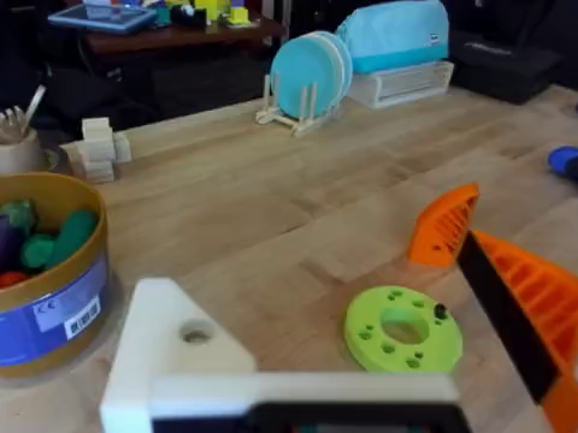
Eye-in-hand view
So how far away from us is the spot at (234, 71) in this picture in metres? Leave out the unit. 3.26
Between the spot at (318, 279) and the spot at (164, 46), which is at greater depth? spot at (164, 46)
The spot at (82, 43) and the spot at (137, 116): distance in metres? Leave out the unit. 0.30
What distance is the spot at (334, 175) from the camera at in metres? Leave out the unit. 0.57
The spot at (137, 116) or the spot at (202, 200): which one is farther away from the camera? spot at (137, 116)
